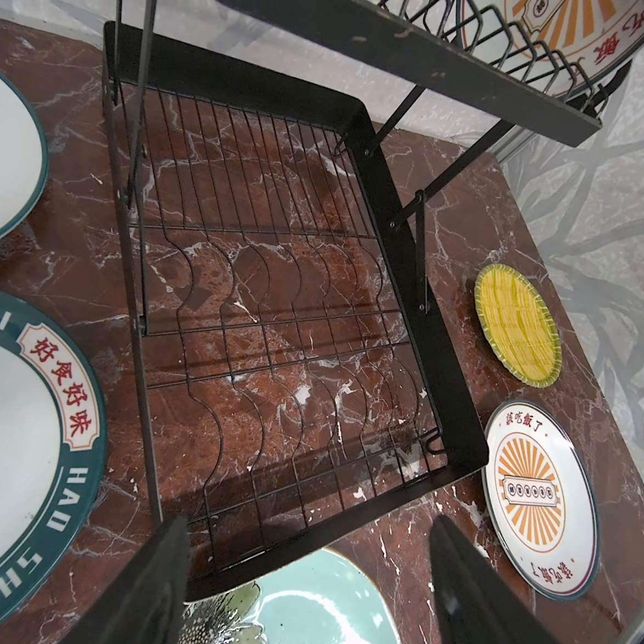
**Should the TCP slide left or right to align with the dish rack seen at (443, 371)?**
Right.

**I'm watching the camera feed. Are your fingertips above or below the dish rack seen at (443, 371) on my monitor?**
Below.

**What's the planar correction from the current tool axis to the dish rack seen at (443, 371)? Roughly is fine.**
Right 0.13 m, then down 0.12 m.

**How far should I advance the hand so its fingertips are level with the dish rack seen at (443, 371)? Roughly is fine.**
0.26 m.

